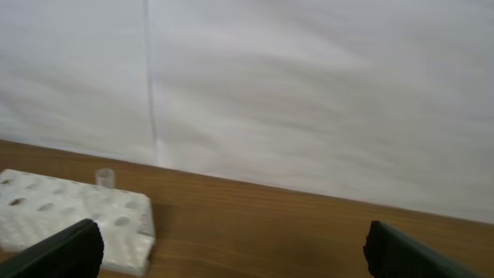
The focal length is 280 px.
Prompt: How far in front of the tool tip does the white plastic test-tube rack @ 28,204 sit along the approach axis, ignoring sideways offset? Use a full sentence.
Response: The forward offset of the white plastic test-tube rack @ 28,204 from the gripper's fingertips along the gripper's pointing direction is 0.162 meters.

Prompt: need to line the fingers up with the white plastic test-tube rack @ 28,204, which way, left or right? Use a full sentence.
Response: Relative to the end effector, the white plastic test-tube rack @ 28,204 falls on the left.

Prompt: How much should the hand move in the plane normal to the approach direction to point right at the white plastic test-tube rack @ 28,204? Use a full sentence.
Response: To line the gripper up with the white plastic test-tube rack @ 28,204 in its own frame, it should move 0.230 meters to the left and 0.120 meters down.

